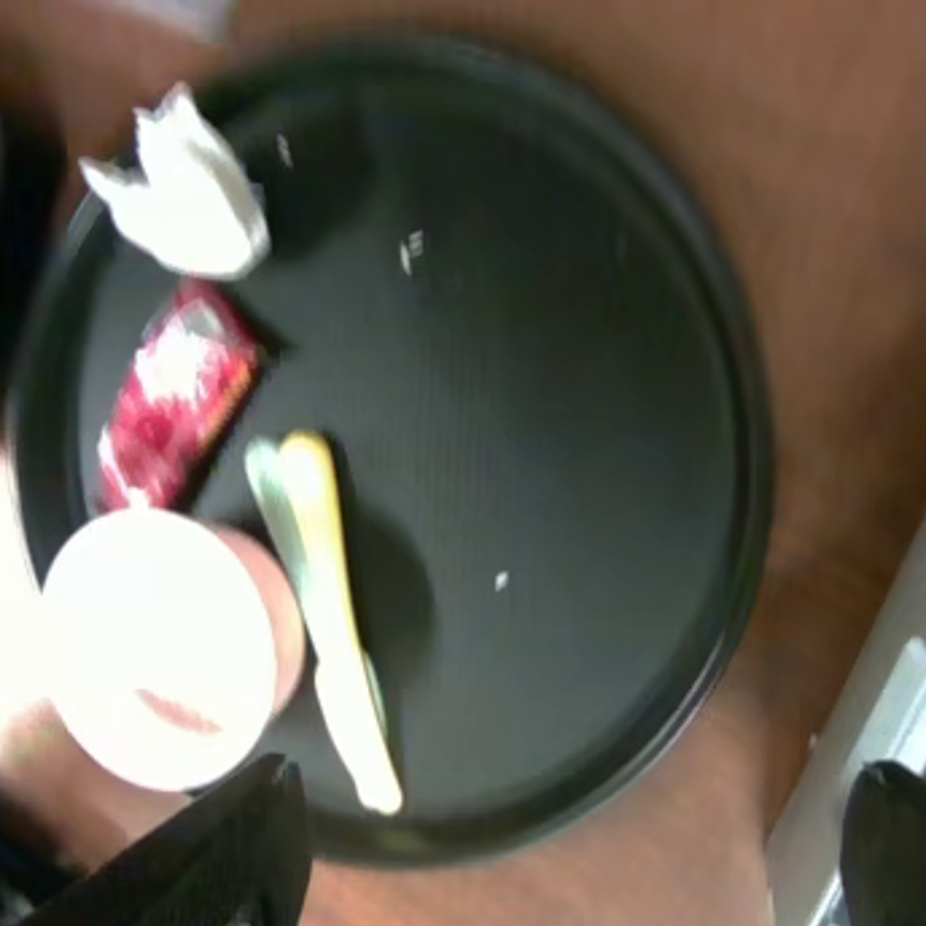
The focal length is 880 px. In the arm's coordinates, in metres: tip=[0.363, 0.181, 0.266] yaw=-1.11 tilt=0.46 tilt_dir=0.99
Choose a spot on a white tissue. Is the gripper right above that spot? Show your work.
White tissue: at (187, 205)
Spot straight below the gripper: (737, 549)
Offset right in the image: about -0.227 m
Offset up in the image: about 0.139 m
Image right, in the arm's axes = (cos(yaw), sin(yaw)) = (cos(-1.11), sin(-1.11)) = (0.445, -0.896)
Image up, in the arm's axes = (-sin(yaw), cos(yaw)) = (0.896, 0.445)
Move = offset right * image right + offset up * image up = -0.227 * (0.445, -0.896) + 0.139 * (0.896, 0.445) = (0.024, 0.265) m
Goal = tip + move = (0.363, 0.181) + (0.024, 0.265) = (0.387, 0.446) m
Length of the move = sqrt(0.024^2 + 0.265^2) = 0.266 m
Lined up (within 0.02 m)? 0.266 >= 0.02, so no
